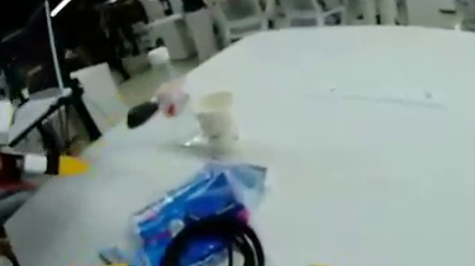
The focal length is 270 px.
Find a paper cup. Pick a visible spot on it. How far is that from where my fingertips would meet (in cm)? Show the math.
Where the fingertips would meet: at (234, 252), depth ≈ 12.8 cm
Paper cup: at (214, 109), depth ≈ 40.3 cm
Forward = object depth − fingertip depth = 40.3 − 12.8 = 27.5 cm
Right of the fingertips ≈ -0.7 cm
Down from the fingertips ≈ -10.6 cm
Distance = √(forward² + right² + down²) = √(27.5² + (-0.7)² + (-10.6)²) = 29.5 cm
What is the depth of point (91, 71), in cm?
185.9
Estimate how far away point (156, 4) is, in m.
4.563
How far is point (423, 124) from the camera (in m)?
0.319
